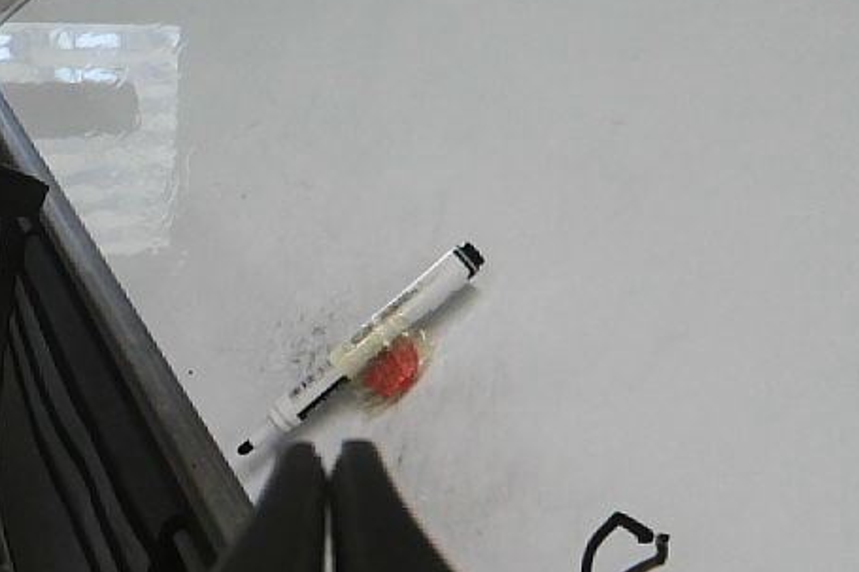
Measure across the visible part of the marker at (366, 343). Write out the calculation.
True size ≈ 14.3 cm
Edge pixels: (239, 453), (476, 250)
Size in pixels = √((476 - 239)² + (453 - 250)²) = 312 px
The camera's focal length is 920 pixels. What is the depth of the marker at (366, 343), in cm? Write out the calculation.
Distance from the camera = focal length · true size / size in pixels = 920 · 14.3 / 312 = 42.2 cm
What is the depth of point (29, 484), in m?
0.826
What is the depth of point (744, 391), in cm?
33.0
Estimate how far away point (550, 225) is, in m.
0.420
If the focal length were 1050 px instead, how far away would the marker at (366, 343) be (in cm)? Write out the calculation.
Distance from the camera = focal length · true size / size in pixels = 1050 · 14.3 / 312 = 48.1 cm
